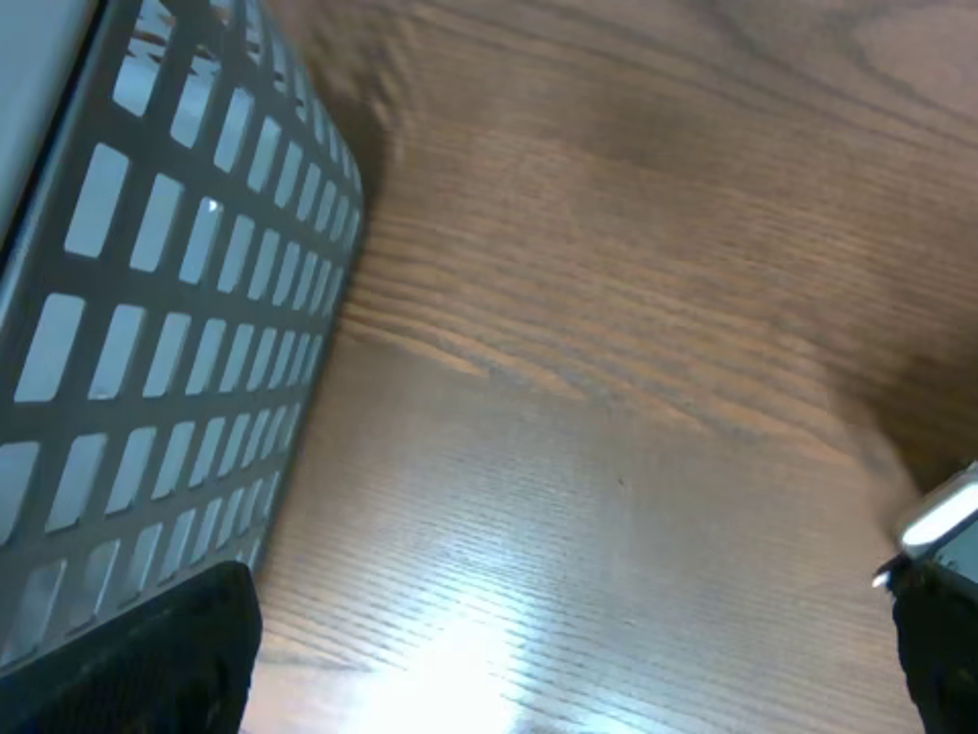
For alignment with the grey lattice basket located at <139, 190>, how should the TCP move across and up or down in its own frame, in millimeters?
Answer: In the gripper's own frame, pointing the fingers straight at the grey lattice basket located at <139, 190> calls for a shift of 112 mm to the left and 38 mm up.
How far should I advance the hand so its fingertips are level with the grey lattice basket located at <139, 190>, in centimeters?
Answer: The grey lattice basket located at <139, 190> is 10.4 cm ahead.
